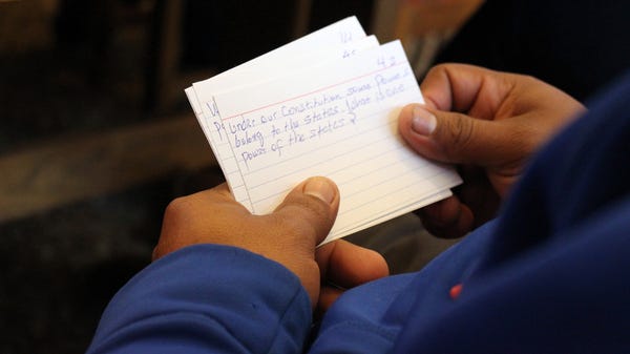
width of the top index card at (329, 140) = 12.3 centimetres
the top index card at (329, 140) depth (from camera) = 55.6 centimetres
